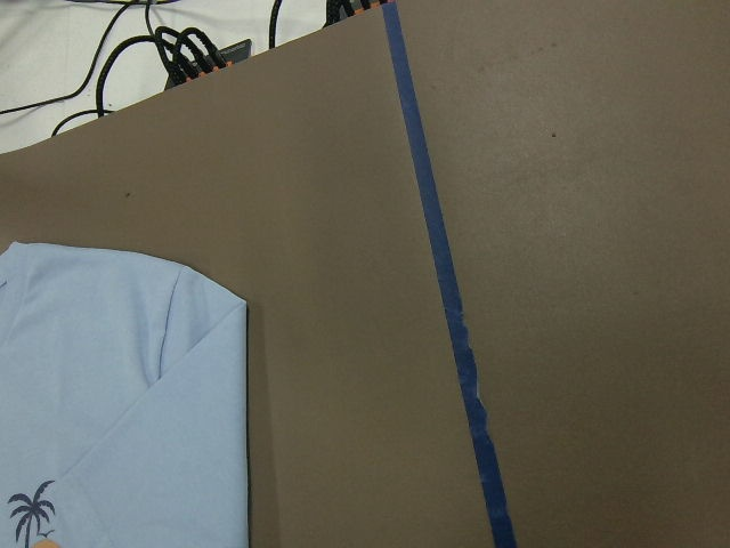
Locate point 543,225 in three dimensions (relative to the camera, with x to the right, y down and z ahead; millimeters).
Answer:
(96, -25, 287)

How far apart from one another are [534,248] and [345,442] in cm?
14.7

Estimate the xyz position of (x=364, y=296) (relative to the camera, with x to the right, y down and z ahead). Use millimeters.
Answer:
(-1, 14, 307)

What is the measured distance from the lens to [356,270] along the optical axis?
0.313 m

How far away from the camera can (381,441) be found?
0.921 ft

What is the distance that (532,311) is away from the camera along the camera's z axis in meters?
0.276

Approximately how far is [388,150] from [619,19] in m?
0.153

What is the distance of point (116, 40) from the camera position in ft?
1.974

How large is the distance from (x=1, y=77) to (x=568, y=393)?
0.742 m

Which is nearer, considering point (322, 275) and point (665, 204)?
point (665, 204)

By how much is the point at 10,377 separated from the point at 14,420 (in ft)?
0.103

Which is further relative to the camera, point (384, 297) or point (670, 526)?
point (384, 297)

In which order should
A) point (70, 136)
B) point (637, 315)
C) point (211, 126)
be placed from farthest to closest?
point (70, 136) → point (211, 126) → point (637, 315)

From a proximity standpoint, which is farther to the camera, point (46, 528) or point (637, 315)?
point (46, 528)

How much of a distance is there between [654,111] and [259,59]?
26.2cm

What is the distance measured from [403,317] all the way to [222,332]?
4.37 inches

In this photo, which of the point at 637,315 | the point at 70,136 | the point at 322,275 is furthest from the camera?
the point at 70,136

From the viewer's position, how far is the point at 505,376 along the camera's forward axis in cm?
27.0

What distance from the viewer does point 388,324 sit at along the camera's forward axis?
29.8 centimetres

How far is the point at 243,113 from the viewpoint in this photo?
0.374m

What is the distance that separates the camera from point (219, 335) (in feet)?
1.053

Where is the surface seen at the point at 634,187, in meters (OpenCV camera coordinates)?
(0.141, -0.044, 0.277)

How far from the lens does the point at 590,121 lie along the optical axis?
0.295 metres
